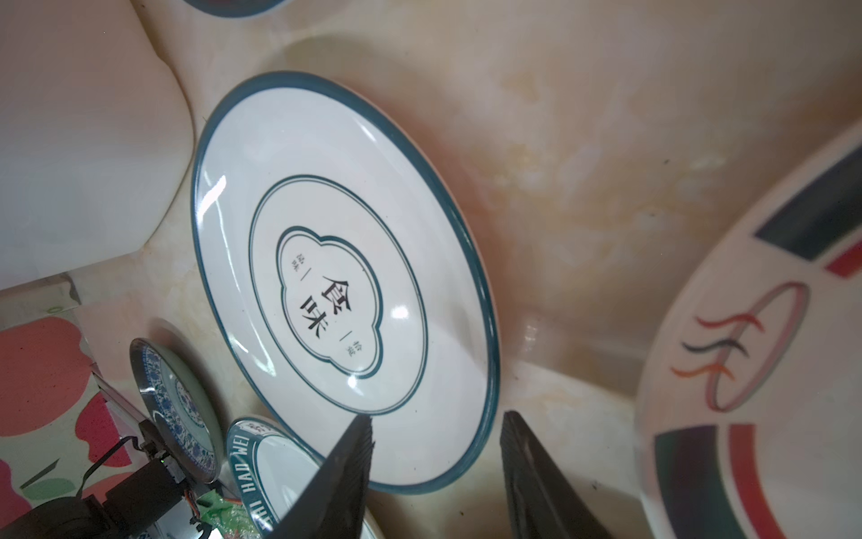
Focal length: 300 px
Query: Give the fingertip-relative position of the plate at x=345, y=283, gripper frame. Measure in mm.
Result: left by 41, then up by 17, then forward by 58
